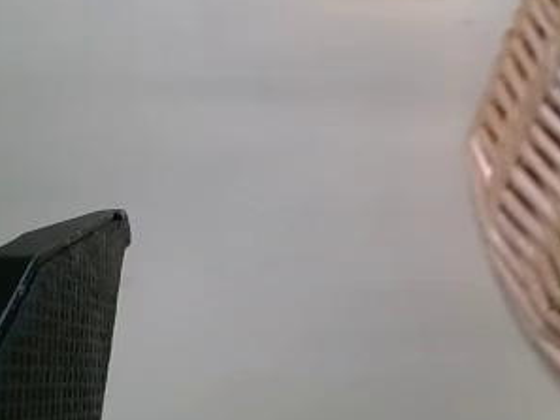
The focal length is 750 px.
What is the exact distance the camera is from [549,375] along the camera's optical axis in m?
0.217

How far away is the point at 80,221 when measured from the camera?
0.312 ft

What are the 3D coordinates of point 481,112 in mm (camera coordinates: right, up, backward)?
(69, 33, -250)

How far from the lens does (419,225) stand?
0.818ft

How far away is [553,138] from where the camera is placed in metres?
0.191

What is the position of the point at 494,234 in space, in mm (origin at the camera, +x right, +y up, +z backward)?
(66, -8, -227)

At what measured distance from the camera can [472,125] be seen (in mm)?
258

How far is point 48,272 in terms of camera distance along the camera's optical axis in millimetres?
76

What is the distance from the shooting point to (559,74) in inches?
7.33

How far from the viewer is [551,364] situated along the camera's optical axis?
0.720ft

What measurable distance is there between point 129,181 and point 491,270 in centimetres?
12.3

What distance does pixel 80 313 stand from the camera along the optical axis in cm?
8.4

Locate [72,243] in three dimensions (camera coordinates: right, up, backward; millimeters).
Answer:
(-23, -4, -85)
